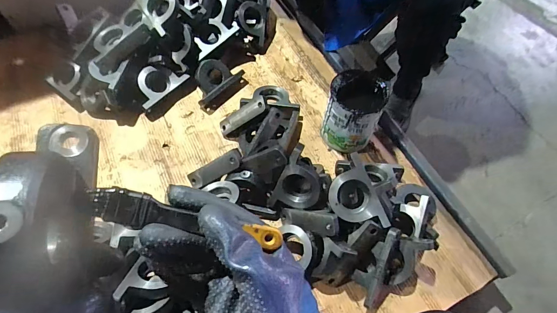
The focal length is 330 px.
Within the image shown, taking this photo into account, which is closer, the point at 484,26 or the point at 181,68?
the point at 181,68

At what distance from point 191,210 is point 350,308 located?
51.5 centimetres

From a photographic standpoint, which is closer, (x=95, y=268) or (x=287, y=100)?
(x=95, y=268)

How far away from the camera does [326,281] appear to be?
0.629 meters

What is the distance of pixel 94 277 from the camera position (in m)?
0.219

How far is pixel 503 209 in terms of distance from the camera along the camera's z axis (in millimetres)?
966

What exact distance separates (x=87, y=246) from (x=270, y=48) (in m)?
0.888

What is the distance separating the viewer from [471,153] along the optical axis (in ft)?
3.318

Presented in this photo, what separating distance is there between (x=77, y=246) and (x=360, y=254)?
53.9 centimetres

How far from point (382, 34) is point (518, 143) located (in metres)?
0.593

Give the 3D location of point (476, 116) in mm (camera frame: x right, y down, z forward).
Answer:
(636, -127, 1051)

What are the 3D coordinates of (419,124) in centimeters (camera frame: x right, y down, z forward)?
(44.4, -10.0, 103.4)

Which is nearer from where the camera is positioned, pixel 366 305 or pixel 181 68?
pixel 366 305

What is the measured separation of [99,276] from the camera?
0.222 metres

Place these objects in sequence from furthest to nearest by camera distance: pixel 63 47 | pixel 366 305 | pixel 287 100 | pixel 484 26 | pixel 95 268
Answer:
pixel 484 26 → pixel 63 47 → pixel 287 100 → pixel 366 305 → pixel 95 268

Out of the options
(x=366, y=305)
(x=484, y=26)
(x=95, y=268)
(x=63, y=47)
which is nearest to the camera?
(x=95, y=268)

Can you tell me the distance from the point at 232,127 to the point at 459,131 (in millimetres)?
722

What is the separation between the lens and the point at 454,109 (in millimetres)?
1077

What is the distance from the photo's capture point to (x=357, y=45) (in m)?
1.180

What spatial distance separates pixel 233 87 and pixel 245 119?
0.541 feet

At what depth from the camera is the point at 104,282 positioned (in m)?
0.226

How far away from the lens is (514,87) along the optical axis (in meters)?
1.153

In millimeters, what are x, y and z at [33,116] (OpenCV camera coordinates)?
(-622, -101, 833)
